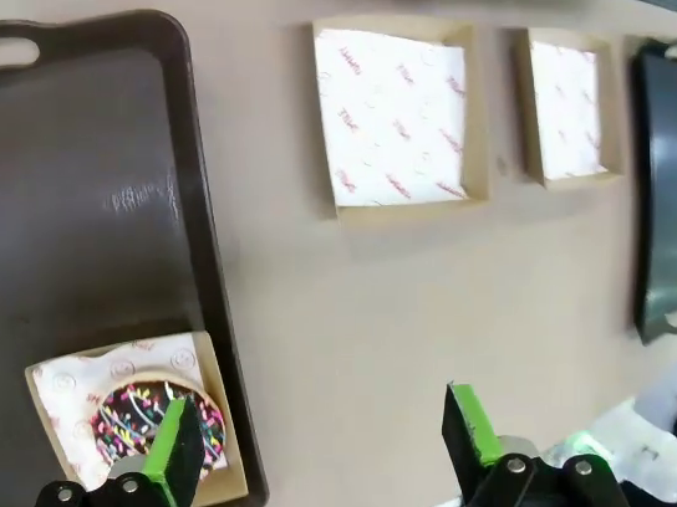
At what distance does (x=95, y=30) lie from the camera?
231 millimetres

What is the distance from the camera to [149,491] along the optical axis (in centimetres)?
9.1

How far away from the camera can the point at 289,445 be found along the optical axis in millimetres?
356

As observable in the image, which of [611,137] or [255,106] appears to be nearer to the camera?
[255,106]

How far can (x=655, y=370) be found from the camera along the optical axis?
55.7cm

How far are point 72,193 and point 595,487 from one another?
309 mm

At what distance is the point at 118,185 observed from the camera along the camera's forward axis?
0.271 metres

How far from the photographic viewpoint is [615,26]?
0.406 m

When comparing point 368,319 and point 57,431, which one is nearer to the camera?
point 57,431

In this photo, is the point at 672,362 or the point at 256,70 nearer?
the point at 256,70

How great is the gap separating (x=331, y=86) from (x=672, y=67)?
1.631 feet

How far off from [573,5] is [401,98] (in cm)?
25.0

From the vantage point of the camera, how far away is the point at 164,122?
274mm

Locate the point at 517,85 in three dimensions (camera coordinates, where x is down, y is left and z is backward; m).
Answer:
(-0.152, -0.163, -0.367)

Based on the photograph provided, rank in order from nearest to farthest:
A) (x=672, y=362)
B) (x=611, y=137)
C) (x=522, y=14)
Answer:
(x=522, y=14) < (x=611, y=137) < (x=672, y=362)

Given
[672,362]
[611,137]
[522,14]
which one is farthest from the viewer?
[672,362]

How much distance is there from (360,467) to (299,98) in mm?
323

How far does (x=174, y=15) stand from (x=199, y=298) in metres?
0.199

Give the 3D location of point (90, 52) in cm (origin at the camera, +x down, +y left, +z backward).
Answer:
(-13.3, 16.0, -24.3)

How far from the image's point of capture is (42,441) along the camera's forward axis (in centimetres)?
27.9

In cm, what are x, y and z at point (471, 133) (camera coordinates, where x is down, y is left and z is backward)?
(-9.7, -10.8, -34.6)

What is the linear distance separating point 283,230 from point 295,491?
23.8 centimetres

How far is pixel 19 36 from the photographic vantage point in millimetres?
209
